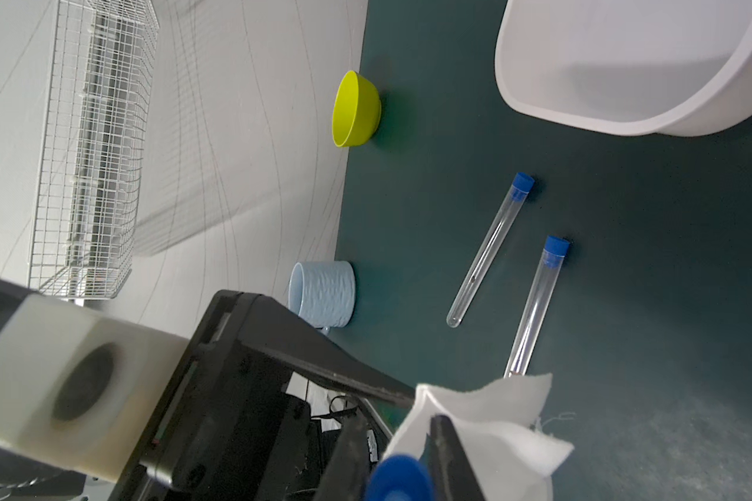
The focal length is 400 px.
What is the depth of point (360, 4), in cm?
74.5
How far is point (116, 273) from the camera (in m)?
0.604
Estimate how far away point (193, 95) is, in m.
0.647
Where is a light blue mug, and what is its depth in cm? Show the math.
Location: (323, 282)
Endpoints: (287, 294), (355, 294)
Span in pixels = 355 − 287 = 68 px
True span ≈ 11.0 cm
Depth = focal length × true span / span in pixels = 400 × 11.0 / 68 = 64.7 cm
